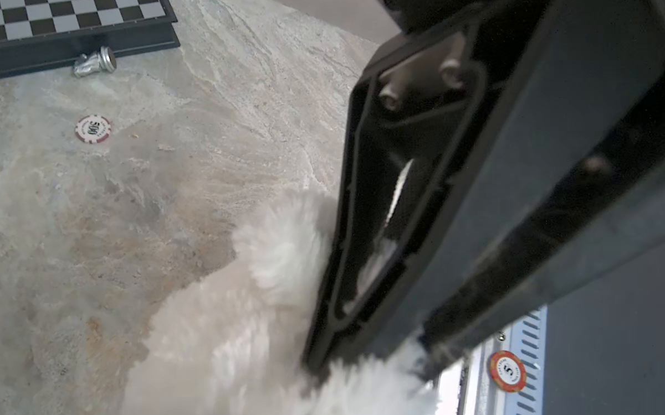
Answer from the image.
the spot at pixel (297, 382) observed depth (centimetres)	8
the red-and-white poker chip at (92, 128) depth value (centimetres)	43
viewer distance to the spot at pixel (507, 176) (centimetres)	7
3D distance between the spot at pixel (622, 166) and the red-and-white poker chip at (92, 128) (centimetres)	50
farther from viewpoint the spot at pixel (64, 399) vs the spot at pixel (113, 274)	spot at pixel (113, 274)
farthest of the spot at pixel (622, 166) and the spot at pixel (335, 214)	spot at pixel (335, 214)
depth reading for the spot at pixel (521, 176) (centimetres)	7
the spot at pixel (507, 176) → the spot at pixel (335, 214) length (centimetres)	5
